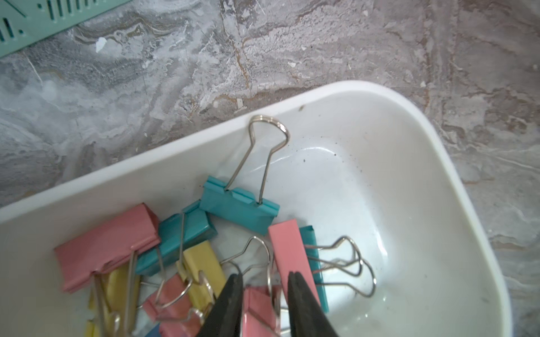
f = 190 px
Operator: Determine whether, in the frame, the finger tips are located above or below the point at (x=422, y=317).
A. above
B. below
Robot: A.
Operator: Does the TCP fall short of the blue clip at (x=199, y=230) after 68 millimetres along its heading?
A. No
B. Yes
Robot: A.
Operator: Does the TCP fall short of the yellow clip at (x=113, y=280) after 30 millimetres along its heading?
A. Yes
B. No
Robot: B.
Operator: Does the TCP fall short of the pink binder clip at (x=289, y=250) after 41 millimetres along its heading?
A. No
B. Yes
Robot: A.
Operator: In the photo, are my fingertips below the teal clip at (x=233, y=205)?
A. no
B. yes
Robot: B.
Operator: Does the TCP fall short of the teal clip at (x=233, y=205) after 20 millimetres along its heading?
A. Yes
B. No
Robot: A.
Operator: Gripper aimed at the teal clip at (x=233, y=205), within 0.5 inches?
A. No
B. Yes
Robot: A.
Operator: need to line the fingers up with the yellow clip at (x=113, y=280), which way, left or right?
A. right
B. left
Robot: B.
